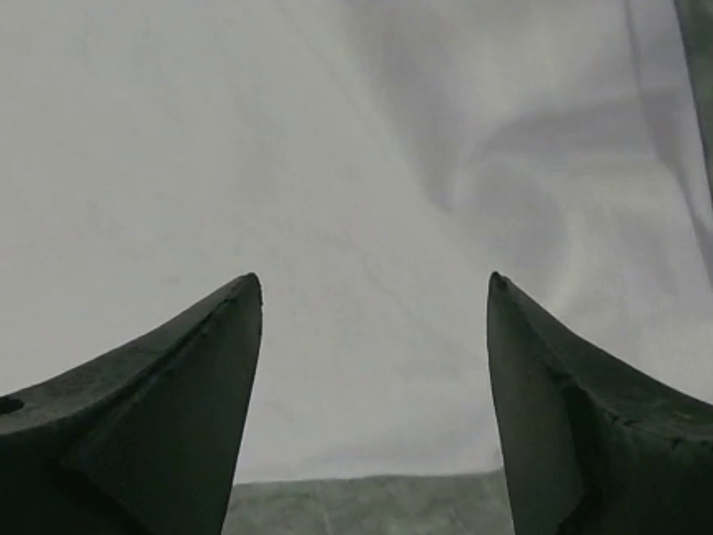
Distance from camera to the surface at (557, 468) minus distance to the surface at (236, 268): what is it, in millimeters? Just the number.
-188
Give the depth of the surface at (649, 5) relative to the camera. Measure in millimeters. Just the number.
178
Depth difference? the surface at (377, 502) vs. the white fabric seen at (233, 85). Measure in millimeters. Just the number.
78
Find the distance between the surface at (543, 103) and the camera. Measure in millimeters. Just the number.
200
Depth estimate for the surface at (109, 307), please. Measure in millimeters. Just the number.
307
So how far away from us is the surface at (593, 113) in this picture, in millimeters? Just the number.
197
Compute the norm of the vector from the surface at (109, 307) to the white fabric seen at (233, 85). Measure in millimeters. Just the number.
131
